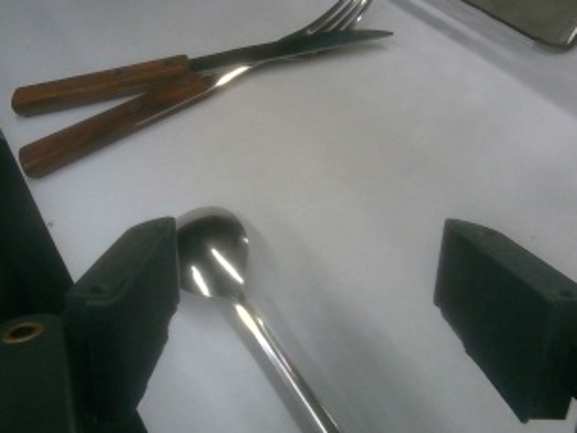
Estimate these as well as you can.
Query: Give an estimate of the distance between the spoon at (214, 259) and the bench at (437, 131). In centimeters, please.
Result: approximately 11.7cm
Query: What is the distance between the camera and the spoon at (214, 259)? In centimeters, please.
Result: approximately 15.6cm
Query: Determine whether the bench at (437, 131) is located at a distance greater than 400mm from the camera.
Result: no
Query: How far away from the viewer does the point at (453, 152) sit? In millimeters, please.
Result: approximately 185mm
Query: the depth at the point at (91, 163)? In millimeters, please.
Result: approximately 198mm
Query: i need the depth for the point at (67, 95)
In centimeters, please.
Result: approximately 21.1cm
